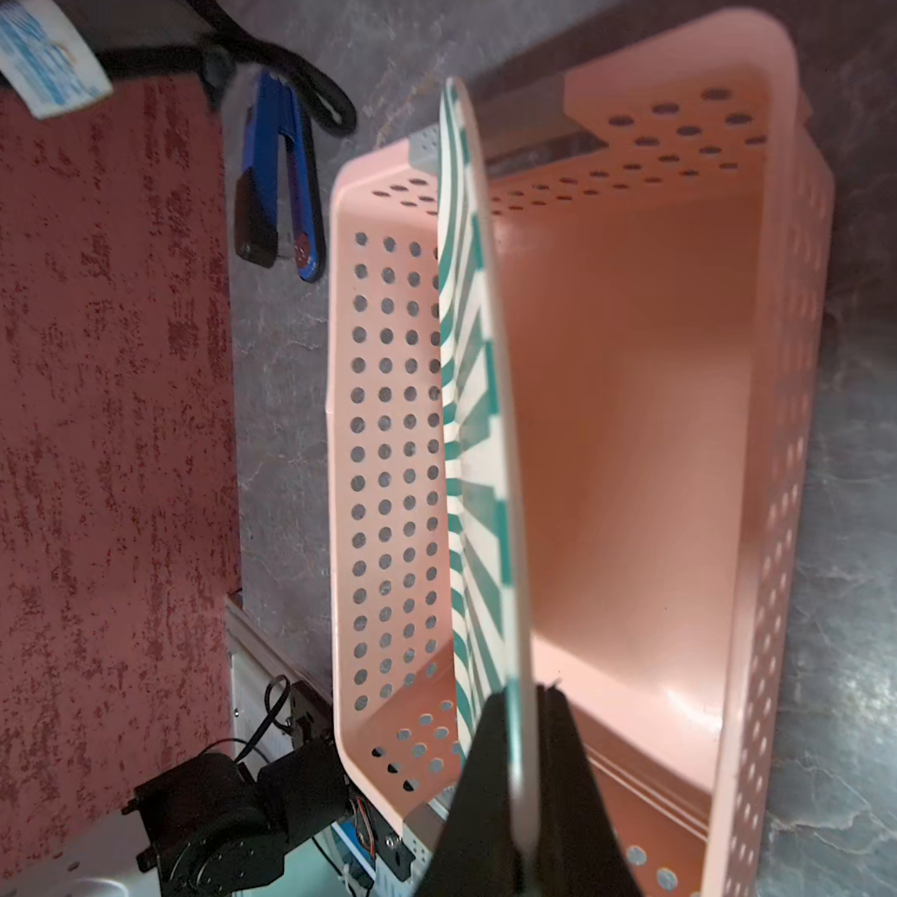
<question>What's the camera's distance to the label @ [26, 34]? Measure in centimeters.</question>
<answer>16.8 cm</answer>
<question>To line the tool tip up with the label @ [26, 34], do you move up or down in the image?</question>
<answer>up</answer>
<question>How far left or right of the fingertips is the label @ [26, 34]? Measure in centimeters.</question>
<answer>left by 16.3 cm</answer>
